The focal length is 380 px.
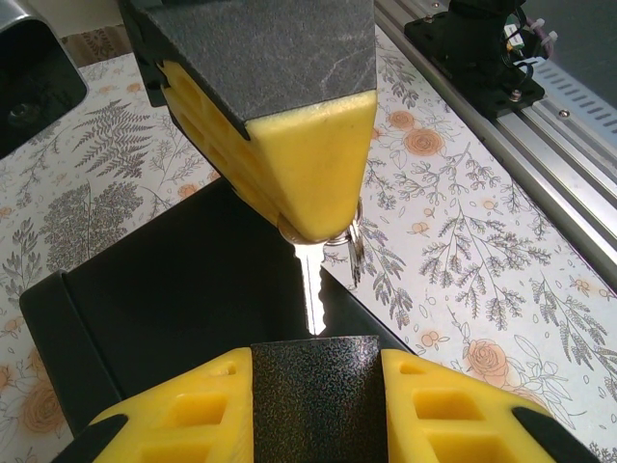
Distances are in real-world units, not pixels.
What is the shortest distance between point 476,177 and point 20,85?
34.7 centimetres

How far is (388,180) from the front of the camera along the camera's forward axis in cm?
36.6

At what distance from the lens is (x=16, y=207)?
40.4 centimetres

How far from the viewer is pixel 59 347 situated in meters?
0.110

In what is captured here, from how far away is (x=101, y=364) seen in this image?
0.106 metres

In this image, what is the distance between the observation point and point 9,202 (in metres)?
0.410

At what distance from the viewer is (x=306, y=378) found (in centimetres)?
8.3

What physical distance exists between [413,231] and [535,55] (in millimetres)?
299

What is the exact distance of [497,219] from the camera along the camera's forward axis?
1.077 ft

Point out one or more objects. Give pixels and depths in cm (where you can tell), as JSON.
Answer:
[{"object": "black box", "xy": [164, 289], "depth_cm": 12.1}, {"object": "key ring", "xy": [353, 243]}]

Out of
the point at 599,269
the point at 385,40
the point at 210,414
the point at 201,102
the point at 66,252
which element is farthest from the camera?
the point at 385,40

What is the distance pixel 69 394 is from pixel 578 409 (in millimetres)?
288

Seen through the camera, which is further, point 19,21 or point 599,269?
point 599,269

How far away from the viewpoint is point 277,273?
0.398ft

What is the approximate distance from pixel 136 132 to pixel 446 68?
1.234ft

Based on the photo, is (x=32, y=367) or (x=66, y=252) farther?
(x=66, y=252)

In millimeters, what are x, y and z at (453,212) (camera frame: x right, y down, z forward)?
(128, -17, 337)

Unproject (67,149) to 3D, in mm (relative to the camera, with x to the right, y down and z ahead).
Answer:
(-296, -100, 449)
